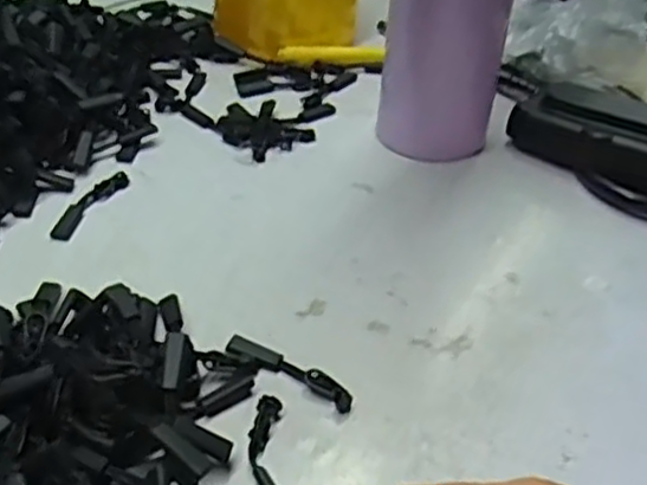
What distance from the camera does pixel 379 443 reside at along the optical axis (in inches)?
12.16

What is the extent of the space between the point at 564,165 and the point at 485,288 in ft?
0.393

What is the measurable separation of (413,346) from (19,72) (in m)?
0.271

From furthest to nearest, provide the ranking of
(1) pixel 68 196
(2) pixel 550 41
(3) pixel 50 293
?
(2) pixel 550 41 > (1) pixel 68 196 > (3) pixel 50 293

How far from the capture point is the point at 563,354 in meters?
0.355

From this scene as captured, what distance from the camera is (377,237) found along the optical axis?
0.402 meters

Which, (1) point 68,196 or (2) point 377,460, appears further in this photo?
(1) point 68,196

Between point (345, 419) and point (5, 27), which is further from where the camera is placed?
point (5, 27)

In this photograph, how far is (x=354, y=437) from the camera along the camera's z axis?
310 mm

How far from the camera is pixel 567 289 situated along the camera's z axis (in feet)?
1.253

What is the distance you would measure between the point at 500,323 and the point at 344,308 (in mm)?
69

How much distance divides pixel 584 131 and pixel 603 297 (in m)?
0.108

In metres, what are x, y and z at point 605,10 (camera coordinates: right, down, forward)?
(0.168, -0.140, 0.495)

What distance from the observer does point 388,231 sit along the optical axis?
16.02 inches

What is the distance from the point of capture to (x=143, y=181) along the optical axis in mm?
436

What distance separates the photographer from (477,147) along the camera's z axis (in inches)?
18.80

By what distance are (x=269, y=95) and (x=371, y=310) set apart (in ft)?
0.654

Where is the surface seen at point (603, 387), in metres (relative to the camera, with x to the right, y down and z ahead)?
(0.114, 0.059, 0.340)

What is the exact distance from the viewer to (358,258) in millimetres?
391

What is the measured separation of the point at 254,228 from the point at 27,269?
11.2cm

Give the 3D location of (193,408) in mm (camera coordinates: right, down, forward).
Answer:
(-51, 65, 314)

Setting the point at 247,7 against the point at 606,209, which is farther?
the point at 247,7

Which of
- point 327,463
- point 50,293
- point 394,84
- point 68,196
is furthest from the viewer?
point 394,84
